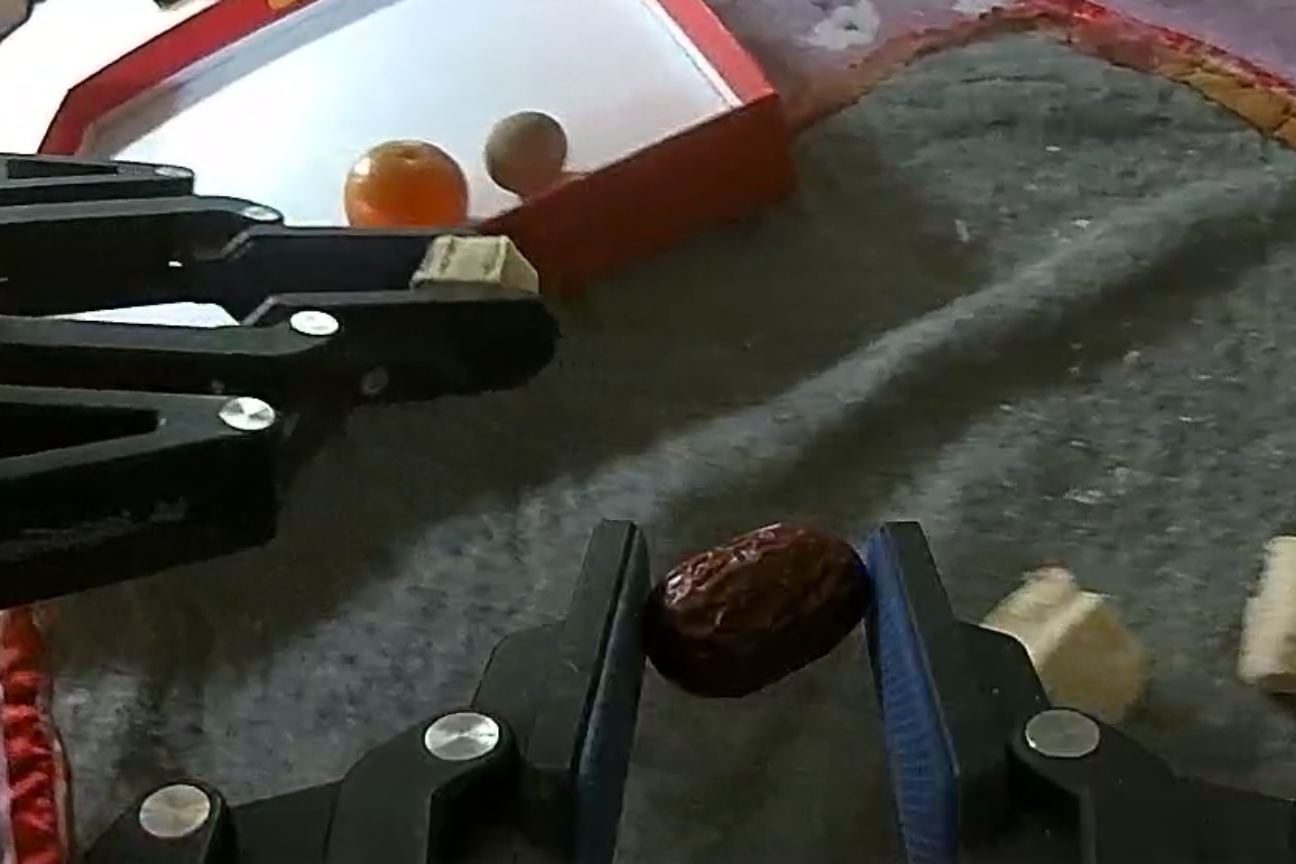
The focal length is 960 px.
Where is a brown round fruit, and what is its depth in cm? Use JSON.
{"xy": [743, 614], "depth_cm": 11.2}
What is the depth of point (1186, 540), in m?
0.163
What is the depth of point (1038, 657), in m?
0.130
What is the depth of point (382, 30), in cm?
36.5
